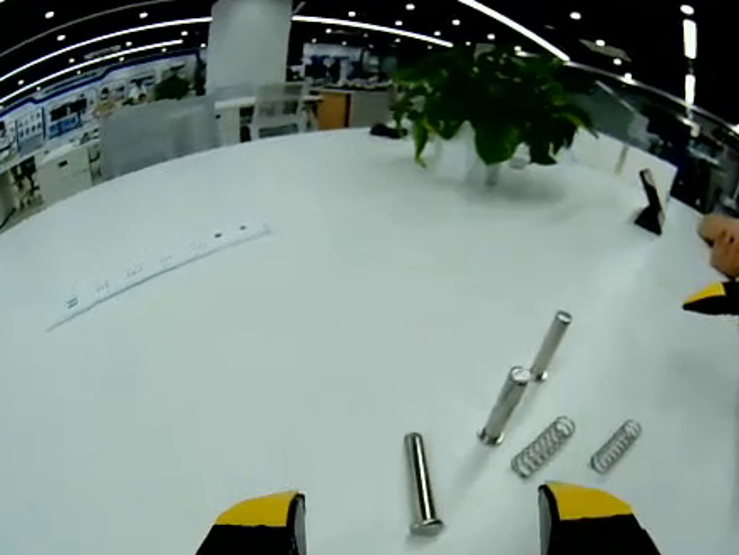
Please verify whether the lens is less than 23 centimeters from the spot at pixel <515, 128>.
nope
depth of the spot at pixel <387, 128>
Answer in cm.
It's roughly 105.6 centimeters from the lens.
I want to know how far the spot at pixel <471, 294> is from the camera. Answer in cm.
It's about 33.6 centimeters away.
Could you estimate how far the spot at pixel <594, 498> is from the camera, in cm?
That's 7.3 centimeters.
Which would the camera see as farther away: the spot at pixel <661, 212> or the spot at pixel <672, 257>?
The spot at pixel <661, 212> is further.
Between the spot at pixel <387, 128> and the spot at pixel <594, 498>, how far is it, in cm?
approx 111.9 centimeters
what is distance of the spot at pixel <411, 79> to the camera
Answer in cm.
Close to 65.2 centimeters.
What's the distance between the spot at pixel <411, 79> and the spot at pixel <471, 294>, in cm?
approx 53.1 centimeters
